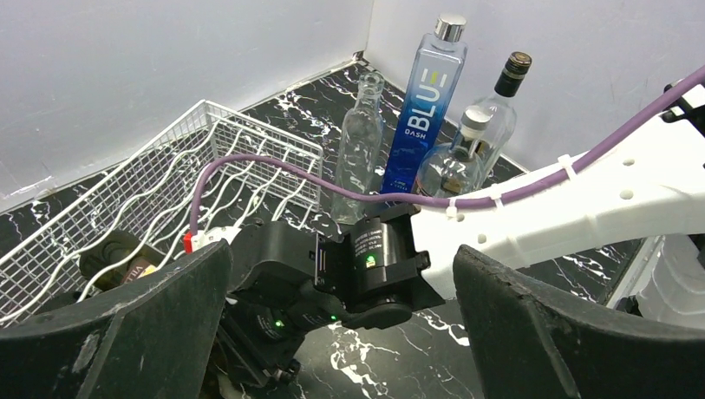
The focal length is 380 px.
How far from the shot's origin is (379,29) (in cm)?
92.1

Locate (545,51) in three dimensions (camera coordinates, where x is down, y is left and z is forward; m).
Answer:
(-0.262, -0.341, 0.668)

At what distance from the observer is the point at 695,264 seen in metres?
0.302

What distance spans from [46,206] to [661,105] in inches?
29.58

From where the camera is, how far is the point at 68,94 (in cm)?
54.9

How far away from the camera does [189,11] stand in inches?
23.87

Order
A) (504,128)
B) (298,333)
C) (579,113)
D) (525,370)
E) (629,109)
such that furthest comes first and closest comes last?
(579,113)
(629,109)
(504,128)
(298,333)
(525,370)

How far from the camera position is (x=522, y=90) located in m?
0.733

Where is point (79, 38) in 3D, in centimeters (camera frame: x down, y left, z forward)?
(-22.7, 38.6, 51.8)

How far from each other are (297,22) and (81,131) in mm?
452

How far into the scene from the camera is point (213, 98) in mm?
737

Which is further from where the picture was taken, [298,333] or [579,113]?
[579,113]

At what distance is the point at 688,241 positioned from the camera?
0.970 feet

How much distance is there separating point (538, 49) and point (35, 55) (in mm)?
787

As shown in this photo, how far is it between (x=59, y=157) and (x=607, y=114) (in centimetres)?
91.7

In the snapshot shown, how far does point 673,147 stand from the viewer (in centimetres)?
21.5

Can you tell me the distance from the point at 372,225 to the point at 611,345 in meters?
0.244

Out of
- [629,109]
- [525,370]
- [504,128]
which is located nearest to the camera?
[525,370]

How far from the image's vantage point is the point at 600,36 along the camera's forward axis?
1.968ft

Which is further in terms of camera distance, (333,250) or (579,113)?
(579,113)

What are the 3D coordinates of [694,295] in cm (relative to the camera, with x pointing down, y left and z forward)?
(8.3, -29.7, 32.7)

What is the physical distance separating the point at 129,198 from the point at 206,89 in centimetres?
25.4

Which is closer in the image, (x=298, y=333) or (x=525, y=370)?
(x=525, y=370)
